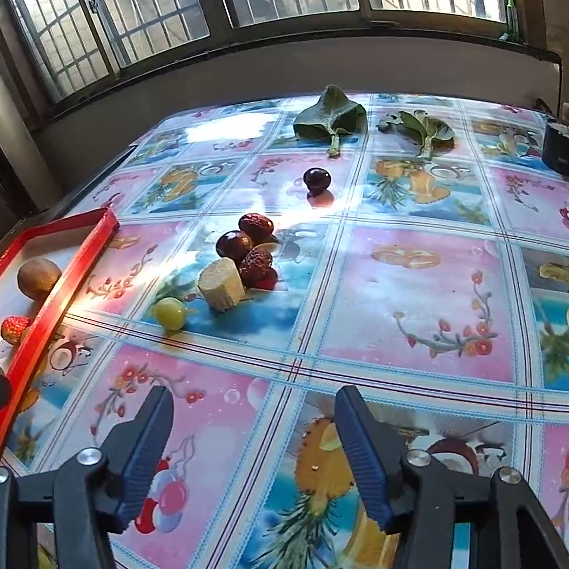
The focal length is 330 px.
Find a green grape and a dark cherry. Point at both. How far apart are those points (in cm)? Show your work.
Green grape: pixel (170, 313), depth ≈ 22.2 cm
Dark cherry: pixel (317, 179), depth ≈ 28.8 cm
Difference in the image plane ≈ 16.9 cm
Depth difference = 28.8 − 22.2 = 6.6 cm
Straight-line distance = √(difference in the image plane² + depth difference²) = √(16.9² + 6.6²) = 18.1 cm
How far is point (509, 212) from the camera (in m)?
0.23
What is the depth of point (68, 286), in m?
0.28
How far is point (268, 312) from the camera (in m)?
0.22
